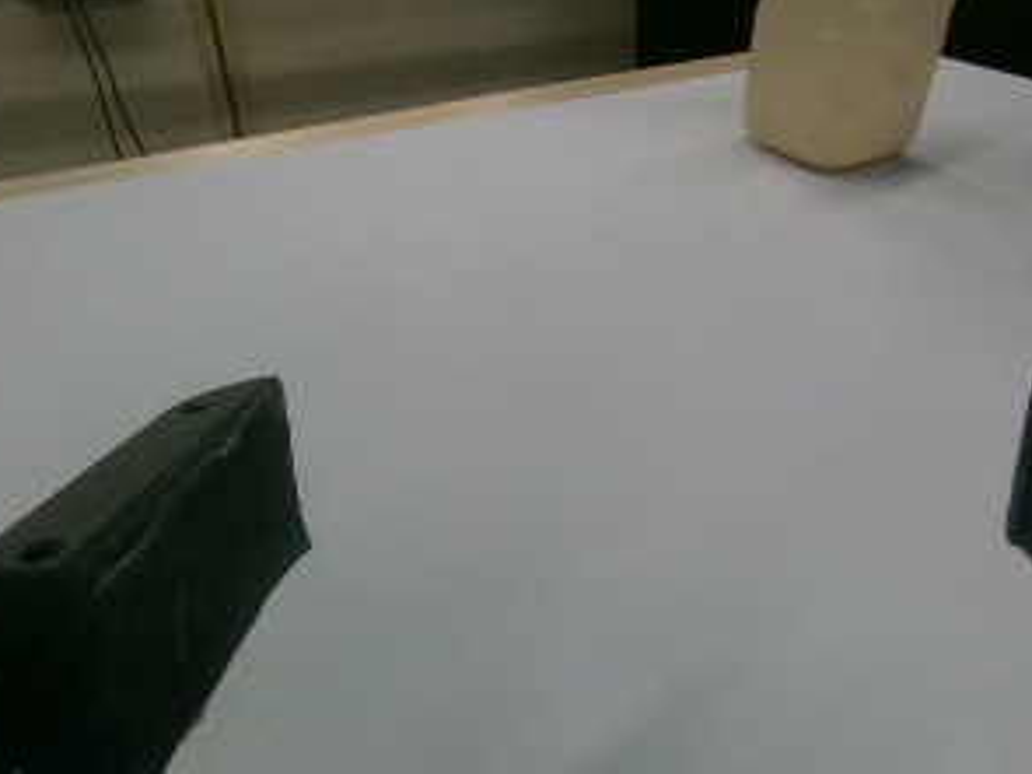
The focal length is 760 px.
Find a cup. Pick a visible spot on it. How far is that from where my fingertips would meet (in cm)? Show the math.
Where the fingertips would meet: pixel (643, 405), depth ≈ 11.4 cm
Cup: pixel (851, 47), depth ≈ 37.8 cm
Ahead = object depth − fingertip depth = 37.8 − 11.4 = 26.4 cm
Right of the fingertips ≈ 12.7 cm
Down from the fingertips ≈ -16.1 cm
Straight-line distance = √(ahead² + right² + down²) = √(26.4² + 12.7² + (-16.1)²) = 33.4 cm
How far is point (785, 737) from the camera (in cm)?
15.8
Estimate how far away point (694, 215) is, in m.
0.371
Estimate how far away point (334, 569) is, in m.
0.191
